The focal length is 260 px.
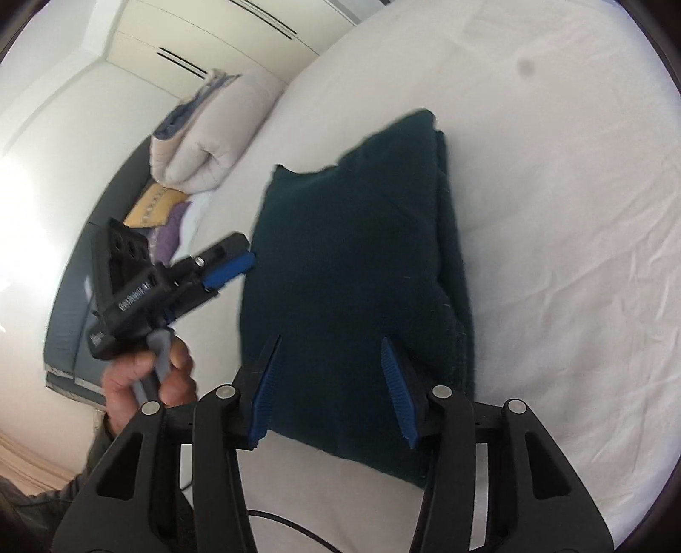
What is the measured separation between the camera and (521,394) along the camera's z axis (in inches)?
4.09

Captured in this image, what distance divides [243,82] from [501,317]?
1489mm

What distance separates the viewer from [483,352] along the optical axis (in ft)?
0.428

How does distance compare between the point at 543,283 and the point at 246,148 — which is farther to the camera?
the point at 246,148

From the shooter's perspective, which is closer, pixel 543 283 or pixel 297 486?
pixel 543 283

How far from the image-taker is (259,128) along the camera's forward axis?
110.5 centimetres

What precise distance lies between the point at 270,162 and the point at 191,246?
69.7cm

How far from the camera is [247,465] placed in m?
0.232

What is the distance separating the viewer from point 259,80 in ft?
3.546

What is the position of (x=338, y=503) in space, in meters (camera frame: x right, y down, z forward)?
(0.001, 0.170, 0.147)

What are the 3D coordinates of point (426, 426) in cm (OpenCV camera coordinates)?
(2.6, 4.3, 6.5)

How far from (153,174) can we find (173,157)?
31.6cm

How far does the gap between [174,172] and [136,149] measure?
81.3cm

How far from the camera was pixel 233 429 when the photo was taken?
0.203 ft

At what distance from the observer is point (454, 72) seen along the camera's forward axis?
0.832ft

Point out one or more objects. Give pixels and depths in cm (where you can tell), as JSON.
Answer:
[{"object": "black cable", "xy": [296, 526]}, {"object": "folded beige duvet", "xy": [209, 136], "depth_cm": 93.6}]

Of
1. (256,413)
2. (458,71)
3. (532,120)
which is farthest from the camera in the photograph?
(458,71)

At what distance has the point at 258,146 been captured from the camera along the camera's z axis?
88.5cm
